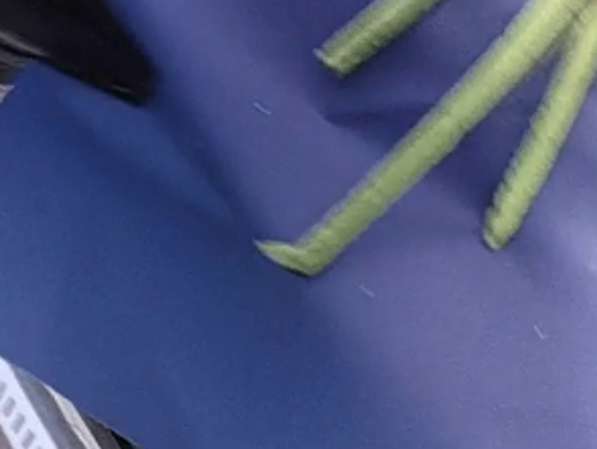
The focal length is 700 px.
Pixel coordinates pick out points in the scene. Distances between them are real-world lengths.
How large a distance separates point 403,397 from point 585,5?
12.8 cm

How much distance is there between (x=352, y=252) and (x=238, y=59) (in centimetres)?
8.0

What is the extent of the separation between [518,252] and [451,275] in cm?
2.2

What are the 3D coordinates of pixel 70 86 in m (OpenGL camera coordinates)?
(-0.061, 0.037, -0.176)

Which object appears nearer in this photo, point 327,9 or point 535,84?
point 535,84

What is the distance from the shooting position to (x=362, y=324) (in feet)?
0.725

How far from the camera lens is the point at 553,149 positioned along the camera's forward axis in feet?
0.611

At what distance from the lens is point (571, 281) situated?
0.187 m

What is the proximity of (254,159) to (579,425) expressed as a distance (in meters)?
0.139

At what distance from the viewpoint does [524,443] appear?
7.79 inches

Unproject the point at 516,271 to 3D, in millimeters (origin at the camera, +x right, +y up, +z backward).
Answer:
(63, -14, -196)

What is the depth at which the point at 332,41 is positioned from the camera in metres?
0.221

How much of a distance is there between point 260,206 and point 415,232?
5.9cm

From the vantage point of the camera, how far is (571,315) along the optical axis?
18.8 centimetres

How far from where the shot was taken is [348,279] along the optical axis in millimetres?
226

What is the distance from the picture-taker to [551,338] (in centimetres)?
19.2

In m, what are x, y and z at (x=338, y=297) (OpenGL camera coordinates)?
(0.013, -0.024, -0.226)

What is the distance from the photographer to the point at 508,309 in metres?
0.198
